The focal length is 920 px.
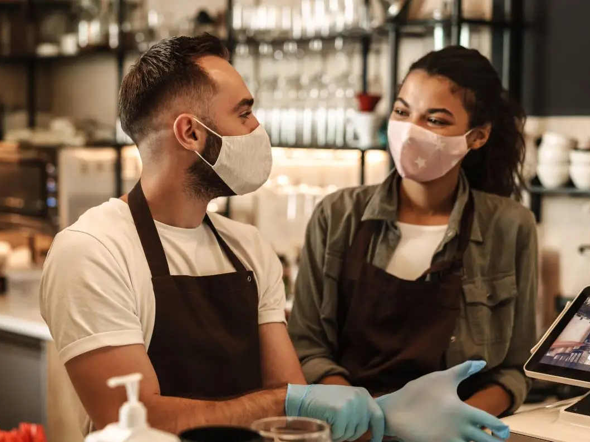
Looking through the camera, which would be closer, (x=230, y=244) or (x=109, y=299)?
(x=109, y=299)

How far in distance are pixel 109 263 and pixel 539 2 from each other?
249cm

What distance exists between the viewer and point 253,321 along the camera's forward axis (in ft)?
6.59

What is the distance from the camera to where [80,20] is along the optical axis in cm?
512

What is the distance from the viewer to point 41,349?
12.8ft

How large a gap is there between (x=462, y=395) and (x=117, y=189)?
3075mm

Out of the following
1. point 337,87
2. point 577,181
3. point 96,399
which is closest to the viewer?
point 96,399

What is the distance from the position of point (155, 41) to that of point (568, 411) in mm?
3255

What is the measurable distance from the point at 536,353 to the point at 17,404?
9.09 feet

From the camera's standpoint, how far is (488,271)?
2.37 meters

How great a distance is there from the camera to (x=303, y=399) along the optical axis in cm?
164

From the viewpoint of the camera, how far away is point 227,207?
4.55 metres

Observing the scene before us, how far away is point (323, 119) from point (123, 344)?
2.47 m

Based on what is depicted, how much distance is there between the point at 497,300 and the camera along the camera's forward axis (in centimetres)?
234

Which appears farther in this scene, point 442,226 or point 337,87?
point 337,87

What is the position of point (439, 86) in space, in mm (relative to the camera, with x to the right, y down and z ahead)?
(372, -346, 2386)

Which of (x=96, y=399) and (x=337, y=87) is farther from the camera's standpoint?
(x=337, y=87)

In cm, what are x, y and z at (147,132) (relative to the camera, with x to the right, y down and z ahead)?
(-31, -19, 193)

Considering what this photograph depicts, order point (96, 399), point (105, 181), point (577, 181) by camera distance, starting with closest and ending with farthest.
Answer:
point (96, 399), point (577, 181), point (105, 181)

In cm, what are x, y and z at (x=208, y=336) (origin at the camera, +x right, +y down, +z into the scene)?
(-18, 24, 189)

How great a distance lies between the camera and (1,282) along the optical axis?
4.70 m

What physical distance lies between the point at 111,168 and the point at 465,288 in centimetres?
299

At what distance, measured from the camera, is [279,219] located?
14.8 ft
